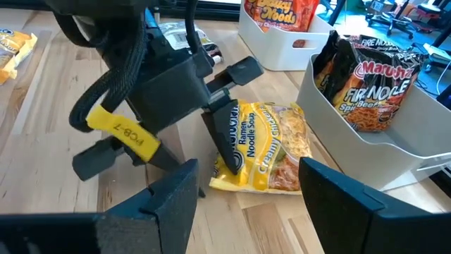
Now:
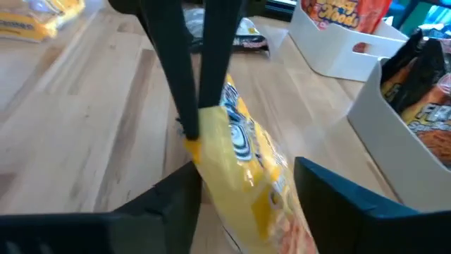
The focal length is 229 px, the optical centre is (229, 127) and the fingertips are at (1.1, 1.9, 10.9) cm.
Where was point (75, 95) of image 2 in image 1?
[52, 132]
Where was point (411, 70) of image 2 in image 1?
[334, 64]
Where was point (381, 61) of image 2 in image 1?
[312, 58]
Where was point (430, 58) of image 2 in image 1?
[344, 53]
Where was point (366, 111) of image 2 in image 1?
[308, 100]
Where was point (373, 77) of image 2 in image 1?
[308, 72]
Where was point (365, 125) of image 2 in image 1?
[308, 111]
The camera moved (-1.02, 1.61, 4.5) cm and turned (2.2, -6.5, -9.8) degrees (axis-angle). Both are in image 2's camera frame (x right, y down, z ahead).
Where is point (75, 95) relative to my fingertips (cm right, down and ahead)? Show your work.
Match in image 1: (52, 132)
Lens distortion: small
Without the rotation = (52, 132) rotated by (-2.2, 6.5, 9.8) degrees = (91, 114)
Parallax in y = 114 − 95 = 19 px
Pixels from centre = 114 − 127 = -13 px
Depth = (focal length × move down − pixels from centre × move ahead) ÷ parallax = (229 × 1.61 − (-13) × 4.5) ÷ 19 = (368.69 − (-58.5)) ÷ 19 = 427.19 ÷ 19 = 22.5 cm
Right of the camera ≈ -15.4 cm
Down from the camera ≈ -3.1 cm
Offset = (right, down, depth) − fingertips = (-15.4, -3.1, 22.5) − (1.1, 1.9, 10.9) = (-16.5, -5.0, 11.6) cm
If I closed now, would that point be between the fingertips? no
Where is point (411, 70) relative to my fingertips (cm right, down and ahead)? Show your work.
Match in image 1: (334, 64)
Lens distortion: small
Without the rotation = (334, 64) rotated by (-2.2, 6.5, 9.8) degrees = (375, 92)
Parallax in x = 375 − 411 = -36 px
Pixels from centre = 375 − 229 = 146 px
Depth = (focal length × move right − pixels from centre × move ahead) ÷ parallax = (229 × (-1.02) − 146 × 4.5) ÷ (-36) = (-233.58 − 657) ÷ (-36) = -890.58 ÷ (-36) = 24.7 cm
Right of the camera ≈ 19.9 cm
Down from the camera ≈ -6.2 cm
Offset = (right, down, depth) − fingertips = (19.9, -6.2, 24.7) − (1.1, 1.9, 10.9) = (18.8, -8.1, 13.8) cm
If I closed now, would that point be between the fingertips? no
